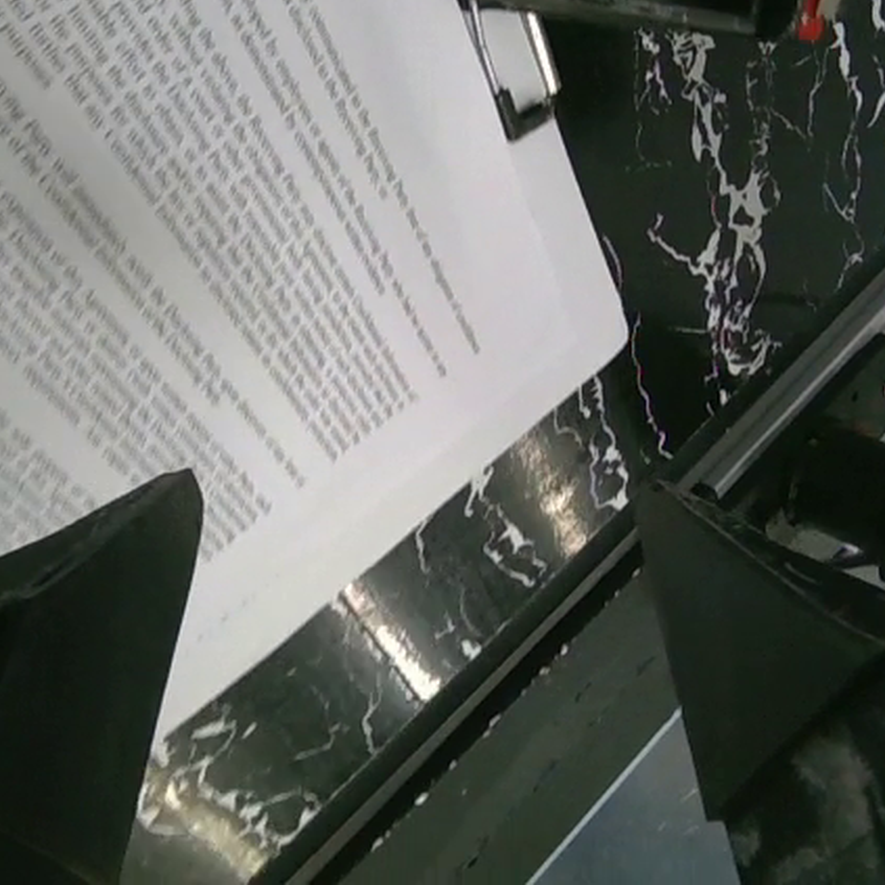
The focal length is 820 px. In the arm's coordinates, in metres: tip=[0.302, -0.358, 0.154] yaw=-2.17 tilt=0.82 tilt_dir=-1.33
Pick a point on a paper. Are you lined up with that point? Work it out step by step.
Paper: pixel (145, 189)
Going straight down, the gripper lands at: (179, 349)
Offset right in the picture: about -0.007 m
Offset up in the picture: about 0.049 m
Picture right, in the arm's axes = (cos(yaw), sin(yaw)) = (cos(-2.17), sin(-2.17)) = (-0.564, -0.826)
Picture up, in the arm's axes = (-sin(yaw), cos(yaw)) = (0.826, -0.564)
Move = offset right * picture right + offset up * picture up = -0.007 * (-0.564, -0.826) + 0.049 * (0.826, -0.564) = (0.044, -0.022) m
Goal = tip + move = (0.302, -0.358) + (0.044, -0.022) = (0.346, -0.380) m
Length of the move = sqrt(0.044^2 + (-0.022)^2) = 0.049 m
Lined up (within 0.02 m)? 0.049 >= 0.02, so no
